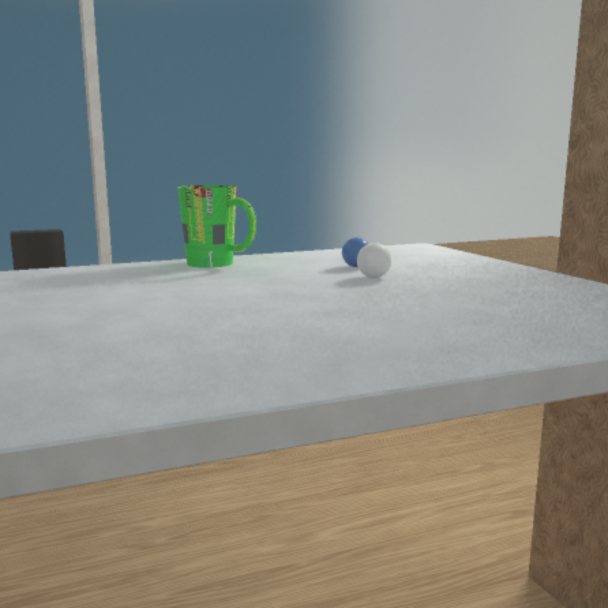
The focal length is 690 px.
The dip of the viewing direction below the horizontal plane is 13 deg.
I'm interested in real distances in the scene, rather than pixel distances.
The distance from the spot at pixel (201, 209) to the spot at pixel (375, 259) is 24.5 cm.
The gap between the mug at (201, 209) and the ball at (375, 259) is 14.7 cm.
